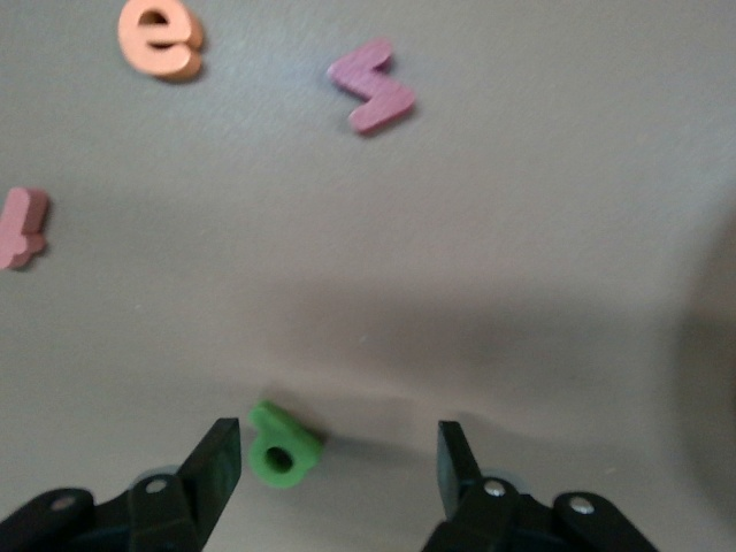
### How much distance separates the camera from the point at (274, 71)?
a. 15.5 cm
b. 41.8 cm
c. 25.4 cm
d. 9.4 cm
a

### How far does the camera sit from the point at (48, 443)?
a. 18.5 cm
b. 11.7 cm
a

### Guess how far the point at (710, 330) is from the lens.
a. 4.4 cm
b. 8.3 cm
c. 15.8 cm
c

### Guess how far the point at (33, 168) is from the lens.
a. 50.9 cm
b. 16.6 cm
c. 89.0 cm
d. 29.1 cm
b

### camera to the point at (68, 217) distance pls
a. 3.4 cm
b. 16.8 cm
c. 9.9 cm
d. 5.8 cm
b

